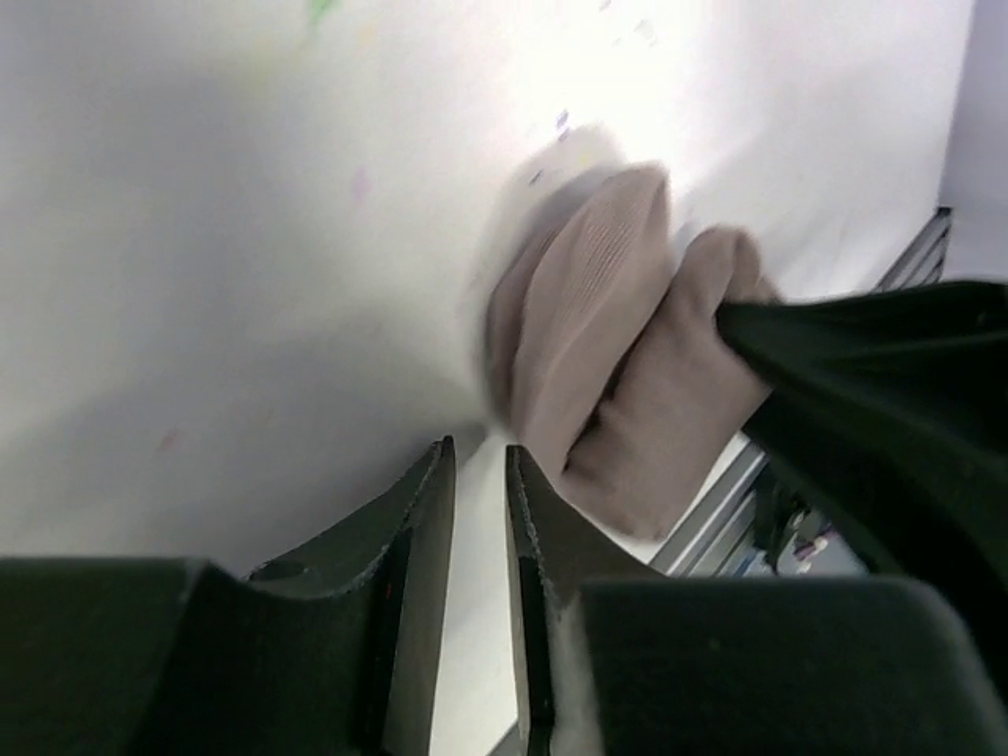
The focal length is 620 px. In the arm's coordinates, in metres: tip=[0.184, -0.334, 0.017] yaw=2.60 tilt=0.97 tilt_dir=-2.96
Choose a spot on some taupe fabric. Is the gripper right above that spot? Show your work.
Taupe fabric: at (621, 389)
Spot straight below the gripper: (451, 444)
Error right in the picture ~ 0.052 m
Error up in the picture ~ 0.006 m
Picture right, in the arm's axes = (cos(yaw), sin(yaw)) = (cos(2.60), sin(2.60)) = (-0.857, 0.516)
Picture up, in the arm's axes = (-sin(yaw), cos(yaw)) = (-0.516, -0.857)
Move = error right * picture right + error up * picture up = 0.052 * (-0.857, 0.516) + 0.006 * (-0.516, -0.857) = (-0.048, 0.022) m
New position = tip + move = (0.184, -0.334) + (-0.048, 0.022) = (0.136, -0.312) m
Length of the move = sqrt((-0.048)**2 + 0.022**2) = 0.053 m
Lined up (within 0.02 m)? 0.053 >= 0.02, so no
